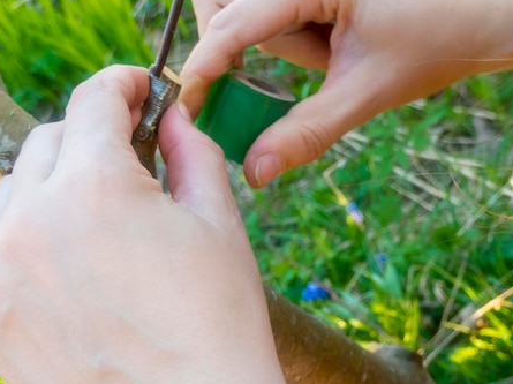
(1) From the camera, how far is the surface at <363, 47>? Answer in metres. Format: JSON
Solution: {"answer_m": 0.45}
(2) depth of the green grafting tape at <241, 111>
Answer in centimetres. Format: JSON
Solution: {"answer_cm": 44}
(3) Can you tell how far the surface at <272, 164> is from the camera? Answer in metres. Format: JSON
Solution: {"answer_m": 0.43}
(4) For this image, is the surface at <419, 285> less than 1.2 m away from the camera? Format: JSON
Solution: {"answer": true}
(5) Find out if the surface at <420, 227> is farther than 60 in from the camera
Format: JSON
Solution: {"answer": false}
